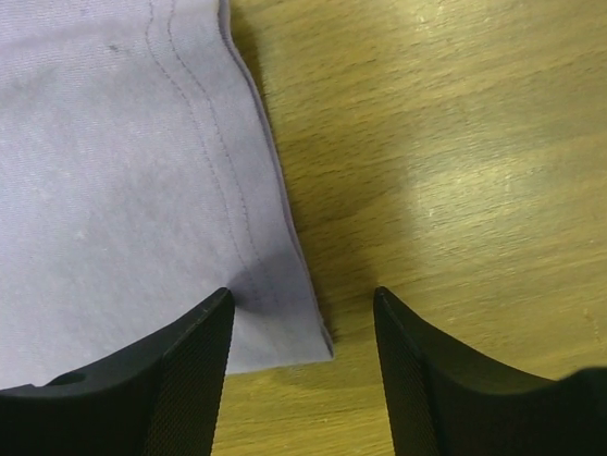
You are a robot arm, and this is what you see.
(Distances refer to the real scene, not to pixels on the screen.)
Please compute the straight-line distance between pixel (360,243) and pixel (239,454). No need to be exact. 4 inches
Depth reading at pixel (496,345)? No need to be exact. 6 inches
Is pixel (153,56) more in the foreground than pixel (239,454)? yep
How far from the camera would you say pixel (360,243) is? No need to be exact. 6 inches
